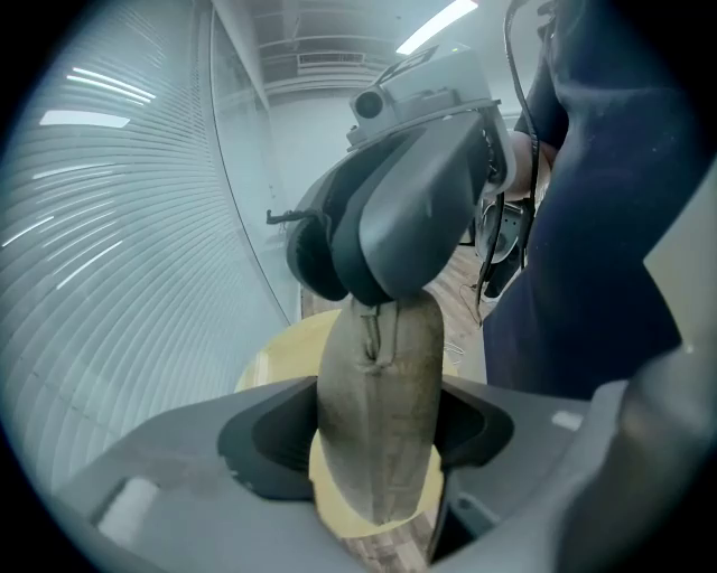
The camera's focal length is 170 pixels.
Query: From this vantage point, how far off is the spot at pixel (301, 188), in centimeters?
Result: The spot at pixel (301, 188) appears at a camera distance of 251.4 centimeters.
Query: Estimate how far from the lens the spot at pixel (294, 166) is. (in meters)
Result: From the viewpoint of this photo, the spot at pixel (294, 166) is 2.261 meters away.
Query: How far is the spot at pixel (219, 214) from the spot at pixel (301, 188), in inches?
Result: As the crow flies, the spot at pixel (219, 214) to the spot at pixel (301, 188) is 97.6 inches.
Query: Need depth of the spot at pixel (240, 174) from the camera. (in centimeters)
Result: The spot at pixel (240, 174) is at a depth of 73.6 centimeters.
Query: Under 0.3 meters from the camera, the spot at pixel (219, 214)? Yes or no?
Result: No
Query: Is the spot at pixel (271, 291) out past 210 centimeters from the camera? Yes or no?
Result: No
